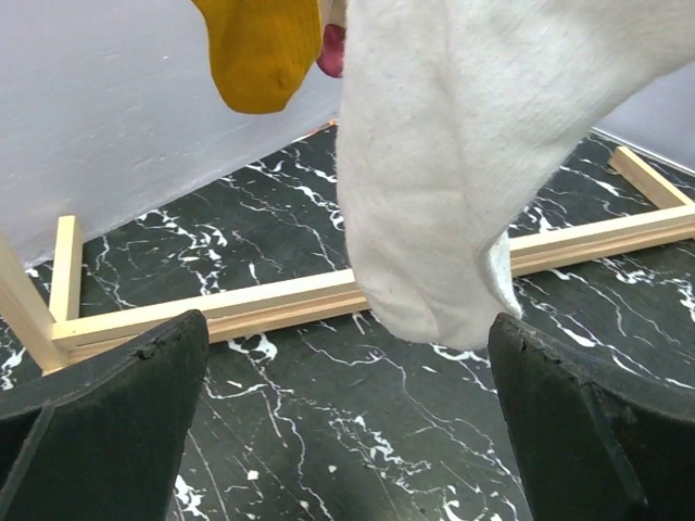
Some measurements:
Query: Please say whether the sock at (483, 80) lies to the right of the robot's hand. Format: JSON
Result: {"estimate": true}
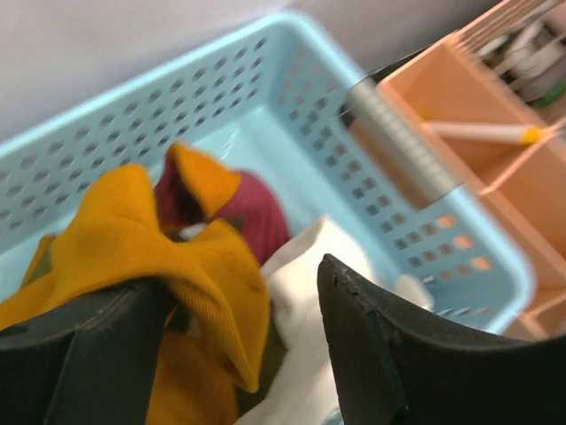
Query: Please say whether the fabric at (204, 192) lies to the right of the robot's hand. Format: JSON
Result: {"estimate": false}
